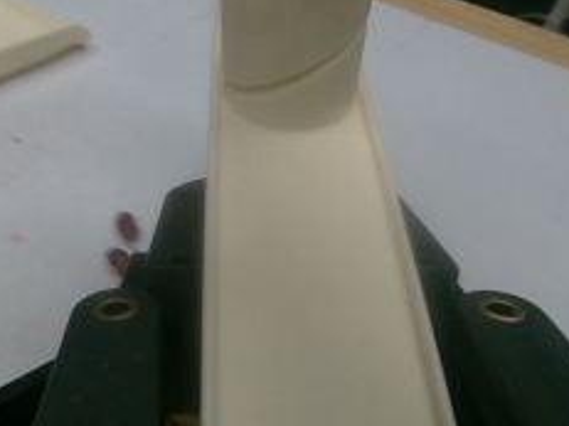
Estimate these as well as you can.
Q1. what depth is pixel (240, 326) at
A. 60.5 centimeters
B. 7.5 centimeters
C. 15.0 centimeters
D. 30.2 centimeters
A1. B

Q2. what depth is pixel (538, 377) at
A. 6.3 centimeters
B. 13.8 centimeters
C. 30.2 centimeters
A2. A

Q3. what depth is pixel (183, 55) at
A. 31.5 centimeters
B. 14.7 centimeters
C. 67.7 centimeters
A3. A

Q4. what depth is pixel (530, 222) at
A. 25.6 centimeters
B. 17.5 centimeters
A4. A

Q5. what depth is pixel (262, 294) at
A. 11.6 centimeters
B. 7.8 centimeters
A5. B

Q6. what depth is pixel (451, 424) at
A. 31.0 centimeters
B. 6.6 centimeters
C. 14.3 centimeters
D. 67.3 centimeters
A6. B

